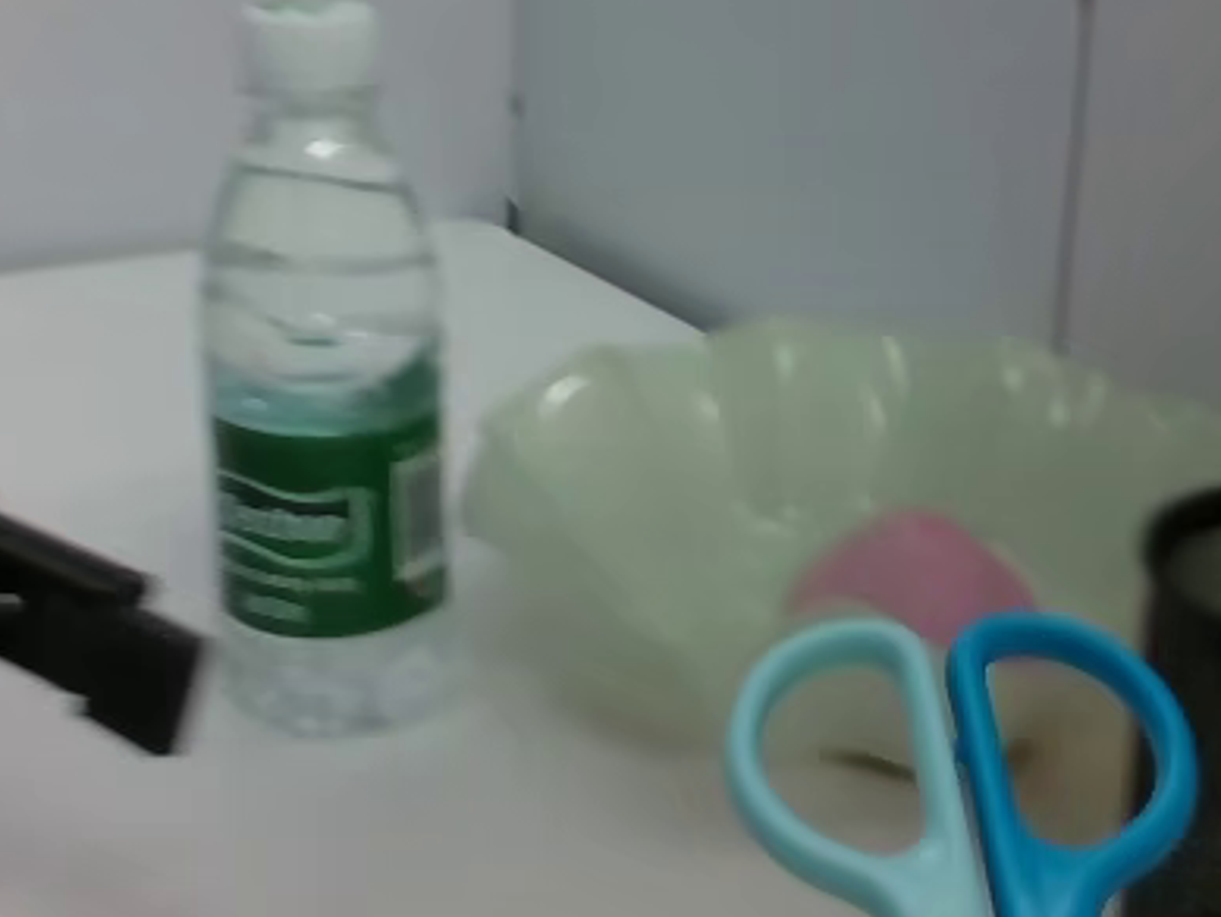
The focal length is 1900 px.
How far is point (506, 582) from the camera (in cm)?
56.2
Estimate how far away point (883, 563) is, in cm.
46.0
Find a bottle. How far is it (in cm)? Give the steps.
Location: (321, 268)
Edges: (301, 0), (346, 733)
Span in pixels = sqrt((346 - 301)^2 + (733 - 0)^2) = 734 px
Physical span: about 18.1 cm
Distance from the camera = focal length * physical span / span in pixels = 1900 * 18.1 / 734 = 46.9 cm
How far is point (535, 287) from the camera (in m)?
0.85
